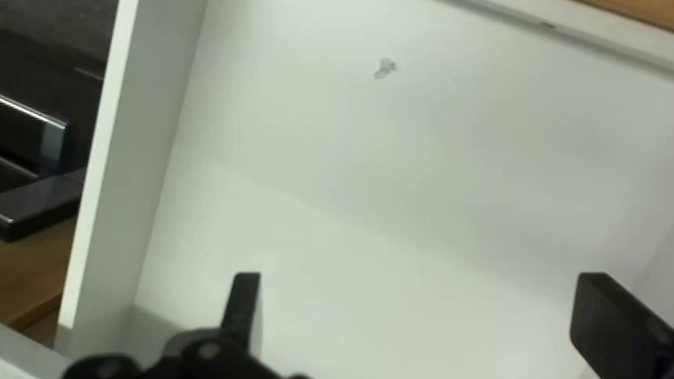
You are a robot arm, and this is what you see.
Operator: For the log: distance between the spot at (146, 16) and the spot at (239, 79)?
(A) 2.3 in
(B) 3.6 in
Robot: (B)
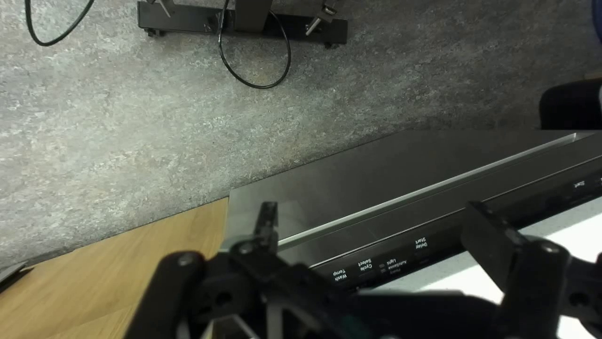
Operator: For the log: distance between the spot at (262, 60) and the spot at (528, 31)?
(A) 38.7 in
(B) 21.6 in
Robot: (A)
